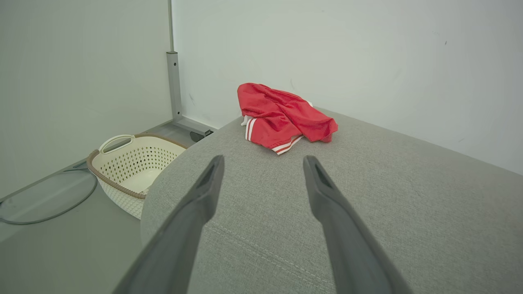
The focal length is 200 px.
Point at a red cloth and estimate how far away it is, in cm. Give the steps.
Position in the image: (282, 119)
Edge pixels: (239, 102), (322, 141)
Apparent size = √((322 − 239)² + (141 − 102)²) = 92 px
True size ≈ 17.0 cm
Depth = focal length × true size / apparent size = 200 × 17.0 / 92 = 37.0 cm
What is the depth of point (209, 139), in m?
0.390
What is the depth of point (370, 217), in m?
0.255
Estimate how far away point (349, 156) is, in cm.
34.7
